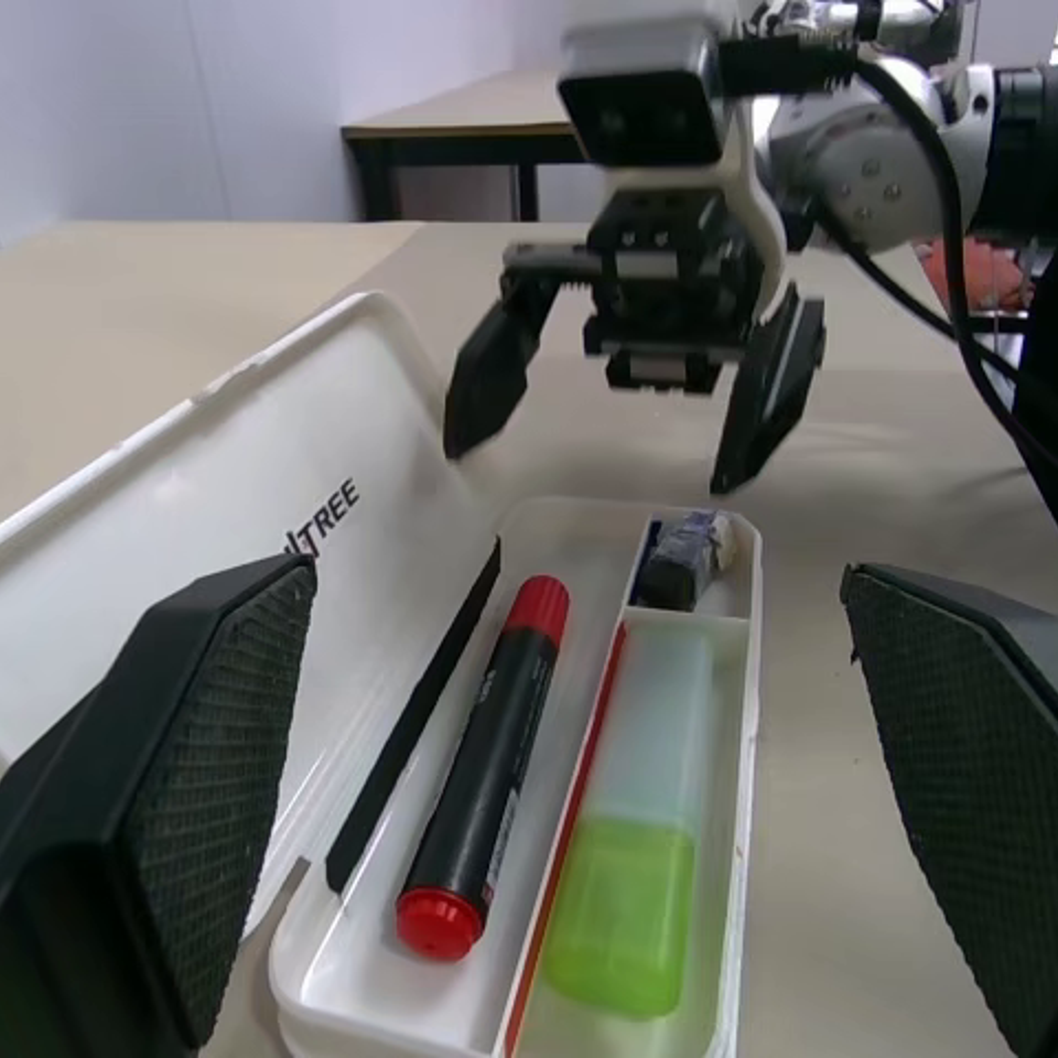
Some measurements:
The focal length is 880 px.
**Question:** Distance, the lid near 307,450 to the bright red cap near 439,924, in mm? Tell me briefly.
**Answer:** Around 117 mm.

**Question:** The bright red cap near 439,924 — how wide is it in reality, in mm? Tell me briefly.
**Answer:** 17 mm, roughly.

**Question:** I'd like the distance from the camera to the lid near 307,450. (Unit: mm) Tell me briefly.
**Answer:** 222 mm or so.

